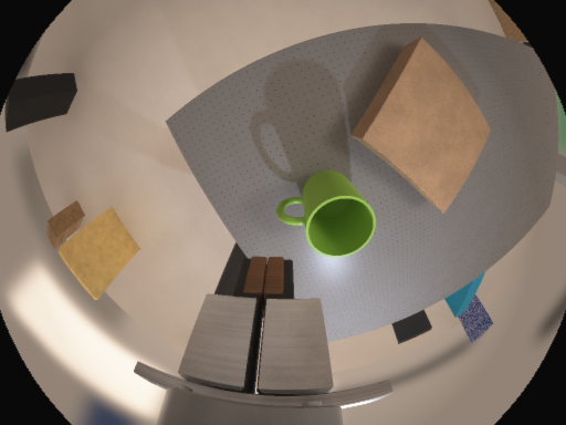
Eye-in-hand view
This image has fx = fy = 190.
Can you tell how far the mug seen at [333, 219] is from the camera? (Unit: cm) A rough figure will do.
30 cm.
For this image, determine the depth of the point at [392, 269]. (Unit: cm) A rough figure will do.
37 cm.
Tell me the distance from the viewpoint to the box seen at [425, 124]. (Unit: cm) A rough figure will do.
18 cm.
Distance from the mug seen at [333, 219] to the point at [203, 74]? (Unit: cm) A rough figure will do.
111 cm.
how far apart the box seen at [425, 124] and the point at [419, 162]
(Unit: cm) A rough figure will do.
5 cm.
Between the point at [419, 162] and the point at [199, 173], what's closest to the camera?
The point at [419, 162].
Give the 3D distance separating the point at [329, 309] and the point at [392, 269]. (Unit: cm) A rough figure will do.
19 cm.
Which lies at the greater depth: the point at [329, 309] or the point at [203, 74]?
The point at [203, 74].
